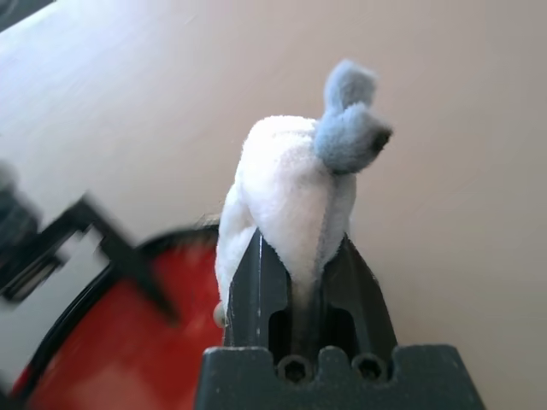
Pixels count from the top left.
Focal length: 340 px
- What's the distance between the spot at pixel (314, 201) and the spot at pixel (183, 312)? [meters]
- about 0.119m
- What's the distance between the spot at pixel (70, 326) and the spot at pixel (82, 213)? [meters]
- about 0.068m
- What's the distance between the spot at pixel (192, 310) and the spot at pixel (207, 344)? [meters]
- about 0.021m
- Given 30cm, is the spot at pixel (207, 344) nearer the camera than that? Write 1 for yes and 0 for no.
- 1
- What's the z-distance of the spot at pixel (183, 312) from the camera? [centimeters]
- about 18.3cm
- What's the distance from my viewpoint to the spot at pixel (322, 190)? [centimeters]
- about 9.9cm
